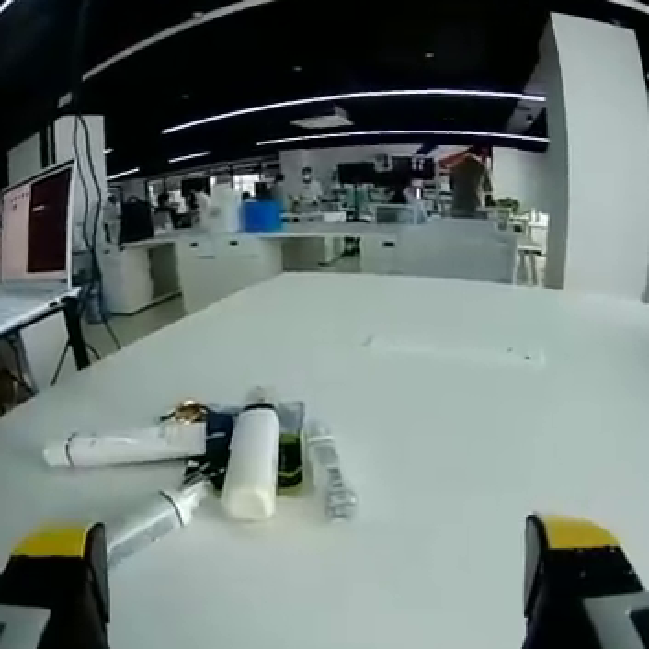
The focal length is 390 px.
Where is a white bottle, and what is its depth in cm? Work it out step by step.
Pixel: (252, 471)
Opposite edges: (230, 460), (276, 463)
Size in the image = sqrt((276 - 230)**2 + (463 - 460)**2) = 46 px
Physical size ~ 3.8 cm
Distance = focal length * physical size / size in the image = 390 * 3.8 / 46 = 32.2 cm
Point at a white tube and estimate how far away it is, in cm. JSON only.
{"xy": [175, 440], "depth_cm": 38.1}
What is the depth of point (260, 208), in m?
2.887
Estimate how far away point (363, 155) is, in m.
4.991
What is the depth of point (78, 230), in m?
3.472
